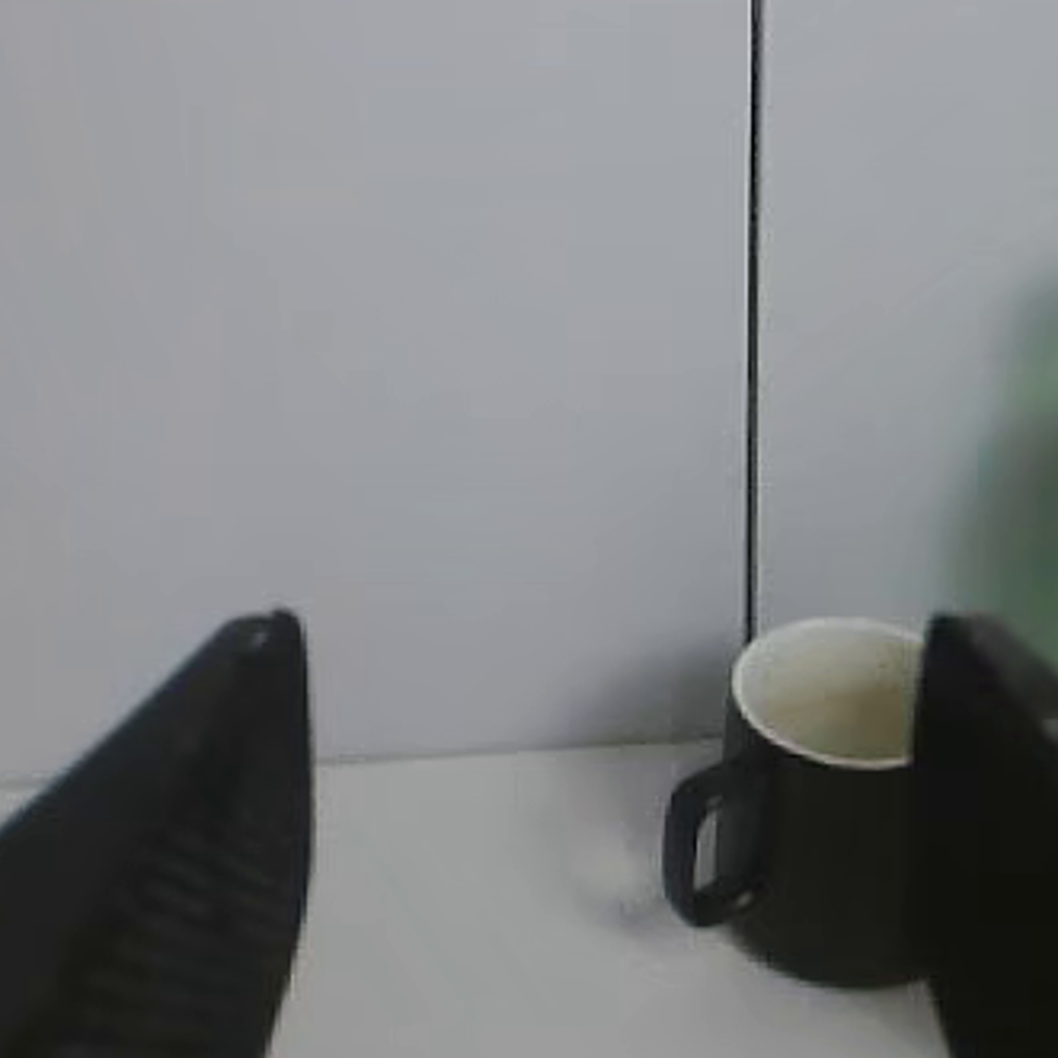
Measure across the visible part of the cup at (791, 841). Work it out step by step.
Real size ≈ 11.7 cm
Edge pixels: (791, 624), (791, 973)
Apparent size = 973 − 624 = 349 px
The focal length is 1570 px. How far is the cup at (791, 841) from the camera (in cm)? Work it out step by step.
Distance from the camera = focal length × real size ÷ apparent size = 1570 × 11.7 ÷ 349 = 52.6 cm
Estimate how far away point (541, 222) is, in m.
0.571
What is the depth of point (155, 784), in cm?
8.8
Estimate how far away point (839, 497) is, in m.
0.623
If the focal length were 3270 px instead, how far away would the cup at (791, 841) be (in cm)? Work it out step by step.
Distance from the camera = focal length × real size ÷ apparent size = 3270 × 11.7 ÷ 349 = 109.6 cm
